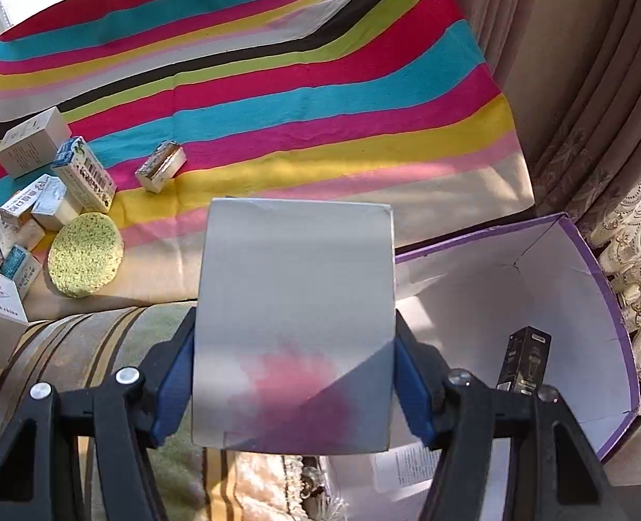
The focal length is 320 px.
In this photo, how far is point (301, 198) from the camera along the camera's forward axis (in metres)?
0.270

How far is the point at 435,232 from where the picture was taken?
0.858 feet

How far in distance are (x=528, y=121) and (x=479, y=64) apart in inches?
24.37

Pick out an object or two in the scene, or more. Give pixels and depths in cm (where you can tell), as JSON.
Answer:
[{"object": "striped sofa", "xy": [81, 347], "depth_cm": 14.7}, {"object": "purple bin", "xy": [600, 283]}, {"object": "big white box", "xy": [296, 321], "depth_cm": 10.0}]

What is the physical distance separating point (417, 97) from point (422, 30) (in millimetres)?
100

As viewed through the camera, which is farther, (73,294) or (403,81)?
(403,81)

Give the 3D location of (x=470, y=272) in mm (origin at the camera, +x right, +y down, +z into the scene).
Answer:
(169, 17, 339)

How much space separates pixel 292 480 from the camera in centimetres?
13.7

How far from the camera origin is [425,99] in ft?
1.122

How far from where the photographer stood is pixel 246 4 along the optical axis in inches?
18.03

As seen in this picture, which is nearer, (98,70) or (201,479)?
(201,479)

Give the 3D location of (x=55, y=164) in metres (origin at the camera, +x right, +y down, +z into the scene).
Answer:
(-0.212, -0.072, 0.187)

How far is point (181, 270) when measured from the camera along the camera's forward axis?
233 millimetres

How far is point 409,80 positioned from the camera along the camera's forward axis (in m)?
0.350

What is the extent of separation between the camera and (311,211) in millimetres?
108

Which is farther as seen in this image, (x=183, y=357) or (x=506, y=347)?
(x=506, y=347)

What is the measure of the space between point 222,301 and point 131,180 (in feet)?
0.815

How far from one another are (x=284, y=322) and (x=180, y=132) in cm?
29.4
